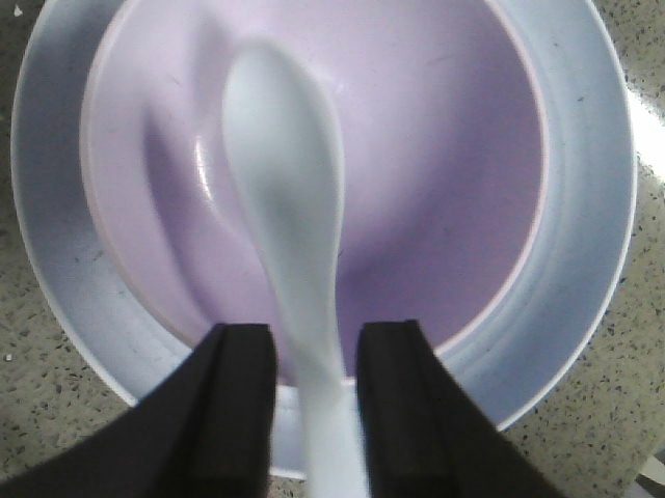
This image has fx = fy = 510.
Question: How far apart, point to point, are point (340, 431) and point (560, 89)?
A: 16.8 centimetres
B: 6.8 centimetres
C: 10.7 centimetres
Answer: A

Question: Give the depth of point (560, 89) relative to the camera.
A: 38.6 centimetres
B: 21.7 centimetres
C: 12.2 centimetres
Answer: B

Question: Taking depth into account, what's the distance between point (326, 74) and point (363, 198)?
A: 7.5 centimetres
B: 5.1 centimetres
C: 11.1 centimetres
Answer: B

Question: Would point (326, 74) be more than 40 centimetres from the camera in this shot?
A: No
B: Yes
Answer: A

